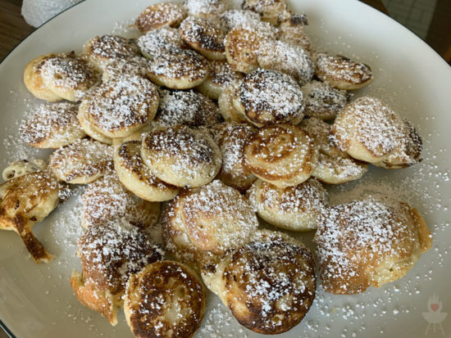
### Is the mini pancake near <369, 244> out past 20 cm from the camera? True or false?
True.

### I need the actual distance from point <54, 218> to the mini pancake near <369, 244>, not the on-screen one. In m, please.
0.168 m.

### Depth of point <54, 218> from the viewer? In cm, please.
34.2 cm.

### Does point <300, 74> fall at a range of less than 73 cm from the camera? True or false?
True.

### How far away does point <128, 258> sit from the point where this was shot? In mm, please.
313 mm.

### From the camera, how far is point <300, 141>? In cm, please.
33.2 cm.

